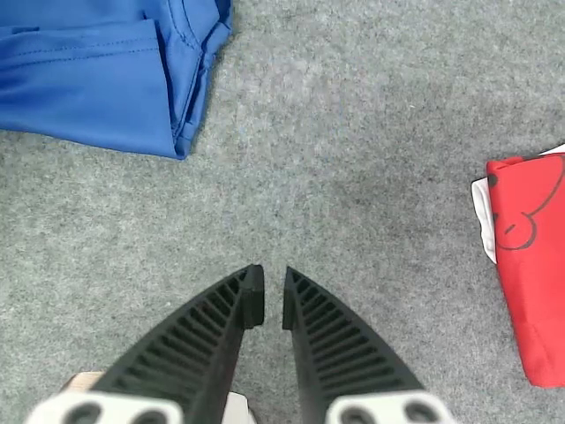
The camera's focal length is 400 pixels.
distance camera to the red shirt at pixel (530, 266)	25 centimetres
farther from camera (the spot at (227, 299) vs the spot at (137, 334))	the spot at (137, 334)
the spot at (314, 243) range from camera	26 centimetres
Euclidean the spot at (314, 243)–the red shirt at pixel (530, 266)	14 centimetres
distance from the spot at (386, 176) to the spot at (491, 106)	9 centimetres
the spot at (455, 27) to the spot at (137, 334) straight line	30 centimetres
